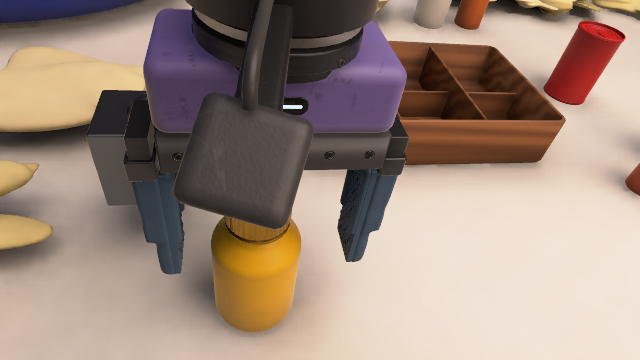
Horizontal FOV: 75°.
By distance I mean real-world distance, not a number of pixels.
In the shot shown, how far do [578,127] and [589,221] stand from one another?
0.171 metres

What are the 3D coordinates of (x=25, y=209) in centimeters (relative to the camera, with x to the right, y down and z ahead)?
(-22.2, 2.2, 31.6)

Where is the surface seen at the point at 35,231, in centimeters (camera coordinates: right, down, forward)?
(-18.6, 3.4, 27.4)

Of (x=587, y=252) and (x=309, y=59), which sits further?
(x=587, y=252)

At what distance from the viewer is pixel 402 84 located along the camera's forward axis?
0.159 metres

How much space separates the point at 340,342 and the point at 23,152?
1.015ft

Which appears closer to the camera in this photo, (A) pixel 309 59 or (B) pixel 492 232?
(A) pixel 309 59

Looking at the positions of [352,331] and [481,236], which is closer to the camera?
[352,331]

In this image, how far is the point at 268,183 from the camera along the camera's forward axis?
83mm

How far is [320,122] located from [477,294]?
0.219m

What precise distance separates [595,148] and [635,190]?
7.3 centimetres

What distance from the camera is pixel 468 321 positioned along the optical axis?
29.5 centimetres

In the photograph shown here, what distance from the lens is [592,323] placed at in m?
0.308

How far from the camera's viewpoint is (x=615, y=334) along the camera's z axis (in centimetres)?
30.3

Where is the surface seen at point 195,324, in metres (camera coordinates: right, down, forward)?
(-0.080, 0.093, 0.268)

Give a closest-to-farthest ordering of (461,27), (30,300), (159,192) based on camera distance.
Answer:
(159,192)
(30,300)
(461,27)

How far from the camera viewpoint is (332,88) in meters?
0.154

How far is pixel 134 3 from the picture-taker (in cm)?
60.1

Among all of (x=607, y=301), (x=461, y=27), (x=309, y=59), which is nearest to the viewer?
(x=309, y=59)

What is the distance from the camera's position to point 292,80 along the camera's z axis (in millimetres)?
145

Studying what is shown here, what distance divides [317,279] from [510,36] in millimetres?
590

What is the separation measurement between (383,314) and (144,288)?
0.164 m

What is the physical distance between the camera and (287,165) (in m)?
0.083
